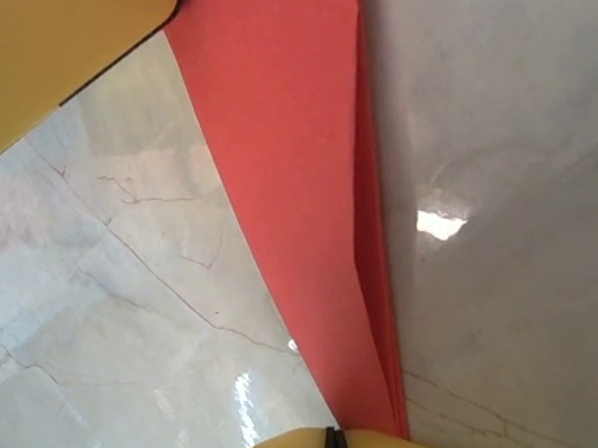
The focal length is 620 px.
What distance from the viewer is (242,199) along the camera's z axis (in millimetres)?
86

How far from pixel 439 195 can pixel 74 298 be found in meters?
0.104

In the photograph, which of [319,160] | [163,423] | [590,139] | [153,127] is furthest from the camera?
[163,423]

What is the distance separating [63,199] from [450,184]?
9.0 cm

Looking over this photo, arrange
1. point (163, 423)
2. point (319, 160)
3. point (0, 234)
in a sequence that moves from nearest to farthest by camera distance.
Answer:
1. point (319, 160)
2. point (163, 423)
3. point (0, 234)

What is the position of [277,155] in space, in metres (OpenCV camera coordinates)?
(-0.003, -0.009, 0.078)

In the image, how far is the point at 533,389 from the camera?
6.8 cm

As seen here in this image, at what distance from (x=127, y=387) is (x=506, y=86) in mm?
116

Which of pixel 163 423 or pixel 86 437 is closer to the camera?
pixel 163 423

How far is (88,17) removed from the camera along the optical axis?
66 millimetres

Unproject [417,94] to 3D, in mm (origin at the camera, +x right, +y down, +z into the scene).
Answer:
(12, -14, 63)

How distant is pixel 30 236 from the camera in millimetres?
147

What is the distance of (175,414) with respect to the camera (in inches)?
5.16

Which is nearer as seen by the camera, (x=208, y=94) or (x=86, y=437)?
(x=208, y=94)

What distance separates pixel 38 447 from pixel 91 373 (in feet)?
0.259

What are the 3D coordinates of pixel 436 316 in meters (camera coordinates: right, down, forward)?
(0.017, 0.011, 0.073)

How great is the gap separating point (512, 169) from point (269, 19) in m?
0.032

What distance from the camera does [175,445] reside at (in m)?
0.137

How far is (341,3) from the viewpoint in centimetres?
6.4

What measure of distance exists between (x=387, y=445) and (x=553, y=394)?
0.024 m

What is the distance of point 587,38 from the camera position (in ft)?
0.165

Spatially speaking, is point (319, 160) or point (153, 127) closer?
point (319, 160)

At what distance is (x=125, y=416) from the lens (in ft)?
0.492
